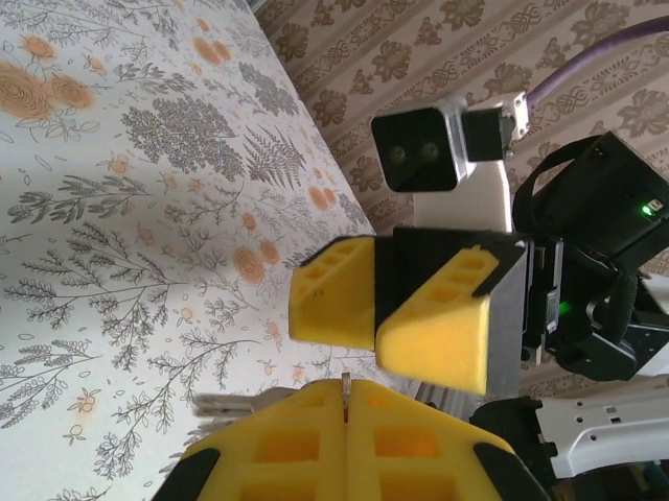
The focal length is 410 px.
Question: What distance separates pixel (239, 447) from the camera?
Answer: 0.064 m

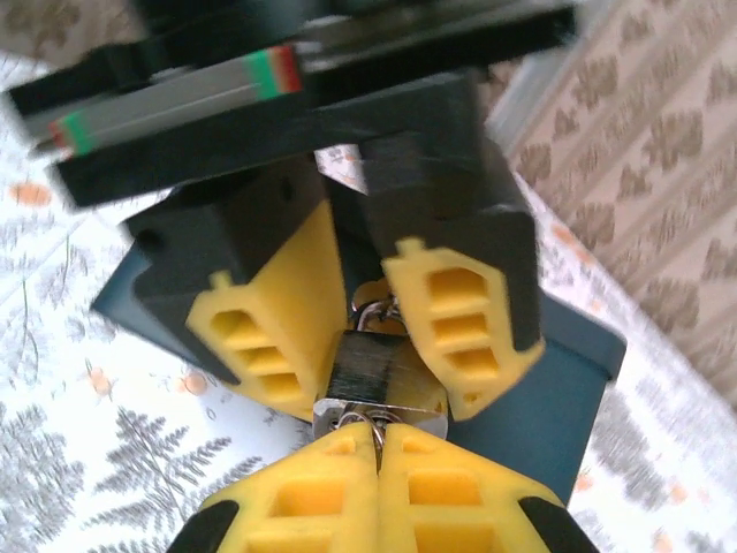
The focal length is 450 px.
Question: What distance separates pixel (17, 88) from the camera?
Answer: 0.074 m

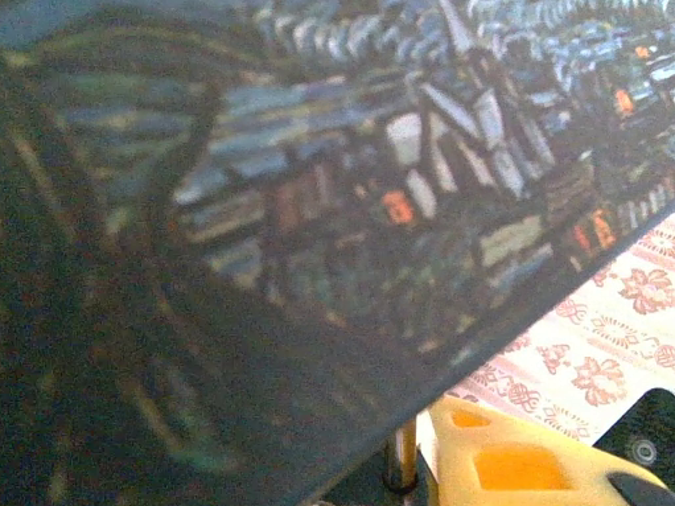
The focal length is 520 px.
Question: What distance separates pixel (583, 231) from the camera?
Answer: 0.072 m

